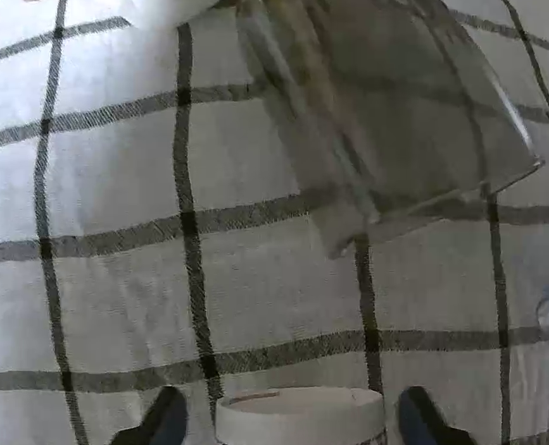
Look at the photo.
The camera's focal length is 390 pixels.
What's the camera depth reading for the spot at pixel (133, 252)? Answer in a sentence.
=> Along the camera's viewing axis, the spot at pixel (133, 252) is 13.7 centimeters out.
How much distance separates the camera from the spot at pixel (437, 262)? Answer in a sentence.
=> The camera is separated from the spot at pixel (437, 262) by 14.0 centimeters.
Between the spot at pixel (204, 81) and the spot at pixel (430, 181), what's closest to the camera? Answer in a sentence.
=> Depth-wise, of the spot at pixel (204, 81) and the spot at pixel (430, 181), the nearer is the spot at pixel (430, 181).
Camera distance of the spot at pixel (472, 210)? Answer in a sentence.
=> Measured from the camera, the spot at pixel (472, 210) is 14.4 centimeters away.
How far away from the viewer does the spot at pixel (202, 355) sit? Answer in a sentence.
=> The estimated depth of the spot at pixel (202, 355) from the camera is 13.2 centimeters.
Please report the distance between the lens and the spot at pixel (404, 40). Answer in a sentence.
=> The spot at pixel (404, 40) sits 9.4 centimeters from the camera.
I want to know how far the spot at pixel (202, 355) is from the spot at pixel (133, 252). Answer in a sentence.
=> Taking depth into account, the spot at pixel (202, 355) and the spot at pixel (133, 252) are 4.5 centimeters apart.
